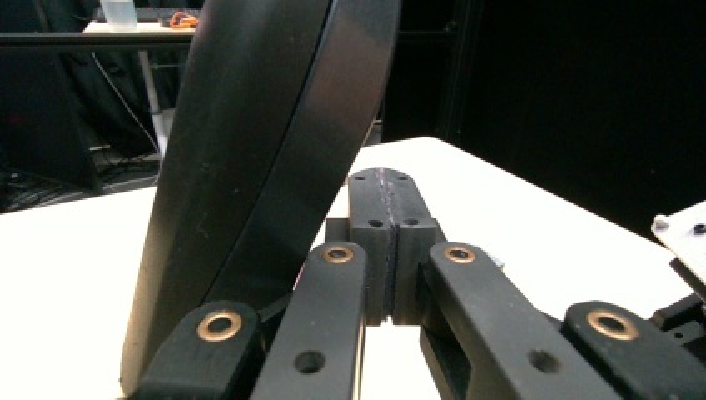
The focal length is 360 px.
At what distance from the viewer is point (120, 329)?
279 mm

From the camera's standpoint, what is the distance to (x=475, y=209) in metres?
0.459

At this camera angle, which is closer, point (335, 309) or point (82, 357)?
point (335, 309)

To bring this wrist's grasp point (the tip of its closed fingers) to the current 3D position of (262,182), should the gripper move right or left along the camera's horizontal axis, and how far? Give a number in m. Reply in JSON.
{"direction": "left", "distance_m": 0.028}

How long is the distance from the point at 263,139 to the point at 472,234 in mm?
377

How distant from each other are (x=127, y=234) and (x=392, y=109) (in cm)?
120.2

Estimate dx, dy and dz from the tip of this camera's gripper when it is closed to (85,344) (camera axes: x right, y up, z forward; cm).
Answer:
(-20.9, -10.5, 15.5)

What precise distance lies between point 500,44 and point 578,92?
32.5cm

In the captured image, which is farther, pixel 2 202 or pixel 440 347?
pixel 2 202

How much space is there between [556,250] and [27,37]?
121.1 cm

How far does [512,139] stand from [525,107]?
0.114m

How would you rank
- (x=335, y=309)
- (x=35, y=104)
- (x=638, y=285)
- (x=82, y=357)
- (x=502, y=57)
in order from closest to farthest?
(x=335, y=309)
(x=82, y=357)
(x=638, y=285)
(x=502, y=57)
(x=35, y=104)

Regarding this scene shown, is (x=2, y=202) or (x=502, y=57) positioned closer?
(x=502, y=57)

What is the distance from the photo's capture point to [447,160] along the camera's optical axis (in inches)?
23.21

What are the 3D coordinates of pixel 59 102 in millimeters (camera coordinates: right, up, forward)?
(-1059, 352, 1292)

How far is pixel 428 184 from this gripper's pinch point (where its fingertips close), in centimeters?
41.3

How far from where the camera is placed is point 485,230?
41.5 cm

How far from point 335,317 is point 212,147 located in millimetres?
38

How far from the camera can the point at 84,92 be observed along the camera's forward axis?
173.2 cm

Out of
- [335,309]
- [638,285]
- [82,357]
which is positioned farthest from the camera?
[638,285]

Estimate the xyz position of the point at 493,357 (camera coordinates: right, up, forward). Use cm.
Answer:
(2.0, -2.2, 5.0)

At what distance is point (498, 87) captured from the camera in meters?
1.211

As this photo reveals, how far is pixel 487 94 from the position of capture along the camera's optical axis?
4.134 feet

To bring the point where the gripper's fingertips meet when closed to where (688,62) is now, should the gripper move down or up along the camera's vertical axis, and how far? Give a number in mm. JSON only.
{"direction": "up", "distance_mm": 291}

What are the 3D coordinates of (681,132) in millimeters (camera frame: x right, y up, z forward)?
(725, 149, 791)

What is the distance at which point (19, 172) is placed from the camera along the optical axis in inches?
57.11

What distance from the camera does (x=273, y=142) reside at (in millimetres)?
68
